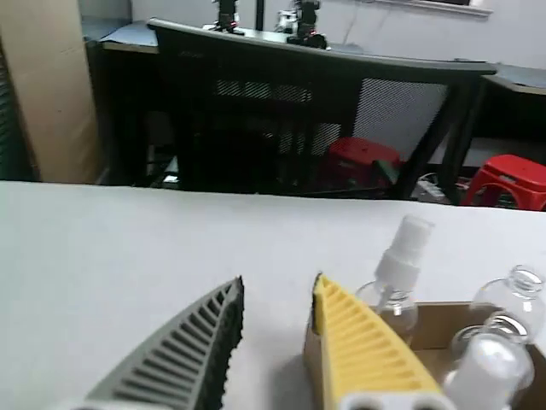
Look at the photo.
the dark desk at x=324, y=111 depth (from camera): 570 millimetres
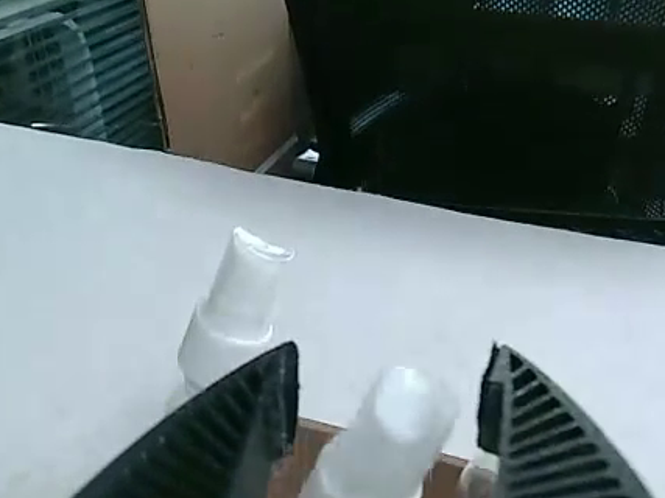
point x=21, y=332 depth (from camera): 373 millimetres
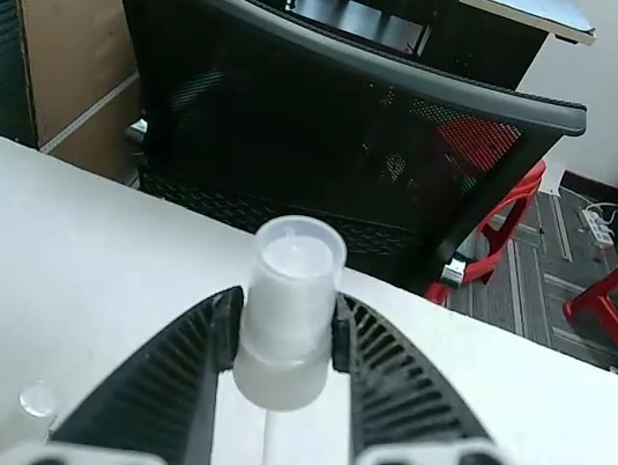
point x=585, y=295 depth (from camera): 1478 millimetres
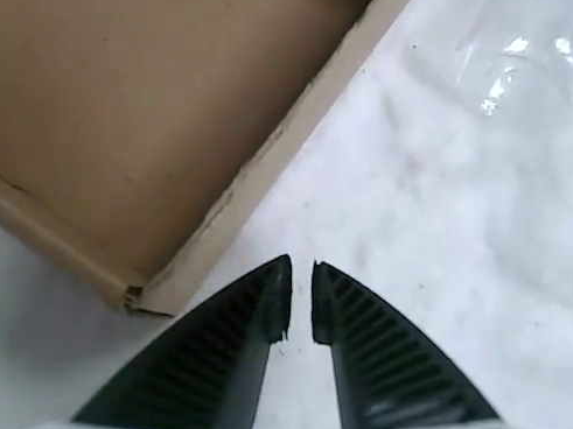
point x=414, y=349 depth (from camera): 101 millimetres
